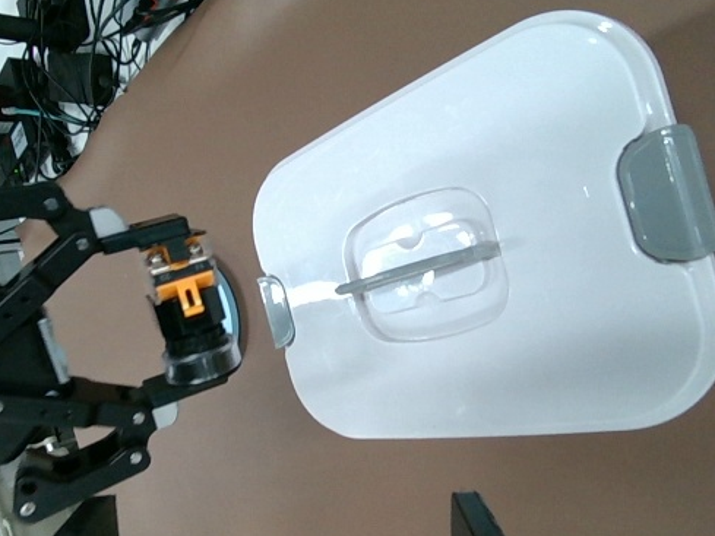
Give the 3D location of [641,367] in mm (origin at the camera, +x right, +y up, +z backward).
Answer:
(150, -53, -305)

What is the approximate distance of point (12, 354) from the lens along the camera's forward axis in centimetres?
23.0

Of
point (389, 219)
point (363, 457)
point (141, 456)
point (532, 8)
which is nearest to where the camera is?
point (141, 456)

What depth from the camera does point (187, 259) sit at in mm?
254

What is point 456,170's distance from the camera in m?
0.365

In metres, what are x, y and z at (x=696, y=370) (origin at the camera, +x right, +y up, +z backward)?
(0.169, -0.051, -0.289)

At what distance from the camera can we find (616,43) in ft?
0.974

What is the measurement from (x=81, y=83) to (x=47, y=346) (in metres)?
0.864

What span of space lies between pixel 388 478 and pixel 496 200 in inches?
15.91

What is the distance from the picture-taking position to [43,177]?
1119 mm

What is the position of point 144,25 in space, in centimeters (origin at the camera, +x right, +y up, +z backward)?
(-30.5, 34.6, -80.3)

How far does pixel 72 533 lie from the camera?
0.120 meters

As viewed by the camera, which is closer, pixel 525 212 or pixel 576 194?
pixel 576 194

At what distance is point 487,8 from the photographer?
1.631 feet

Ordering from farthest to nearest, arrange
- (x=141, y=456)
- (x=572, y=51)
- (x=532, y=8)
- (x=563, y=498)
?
1. (x=563, y=498)
2. (x=532, y=8)
3. (x=572, y=51)
4. (x=141, y=456)

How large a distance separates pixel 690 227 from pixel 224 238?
60.5 cm

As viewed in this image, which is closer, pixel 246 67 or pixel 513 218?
pixel 513 218

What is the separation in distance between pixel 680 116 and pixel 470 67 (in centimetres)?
17.5

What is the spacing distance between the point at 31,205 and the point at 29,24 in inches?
38.54

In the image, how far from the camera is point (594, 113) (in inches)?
12.03

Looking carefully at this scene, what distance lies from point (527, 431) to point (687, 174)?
0.173 m

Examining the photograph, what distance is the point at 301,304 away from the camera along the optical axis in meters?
0.473
